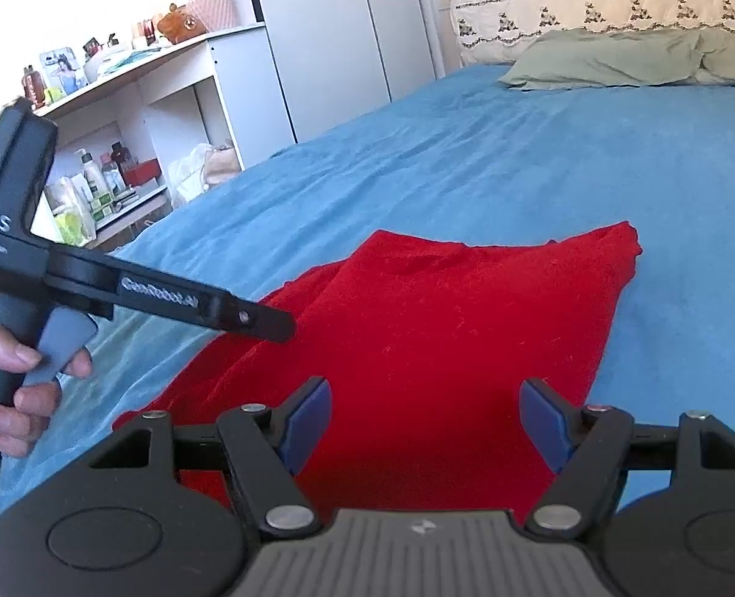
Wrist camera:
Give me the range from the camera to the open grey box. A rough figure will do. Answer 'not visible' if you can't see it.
not visible

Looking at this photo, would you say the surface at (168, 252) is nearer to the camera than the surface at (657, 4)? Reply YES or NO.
YES

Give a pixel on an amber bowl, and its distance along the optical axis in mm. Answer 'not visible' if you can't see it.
not visible

